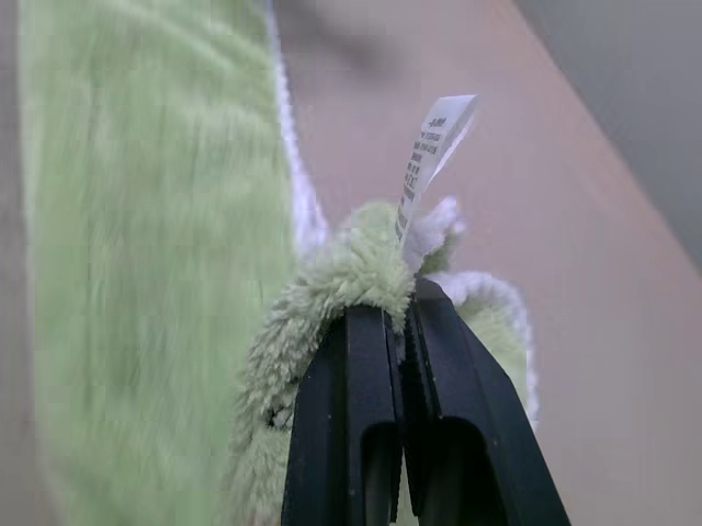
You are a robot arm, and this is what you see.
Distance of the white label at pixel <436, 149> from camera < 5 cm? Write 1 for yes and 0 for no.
0
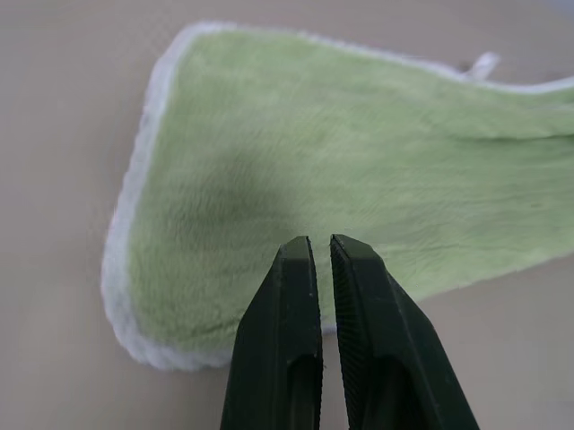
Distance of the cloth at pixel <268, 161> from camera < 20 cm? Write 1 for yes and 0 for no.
1
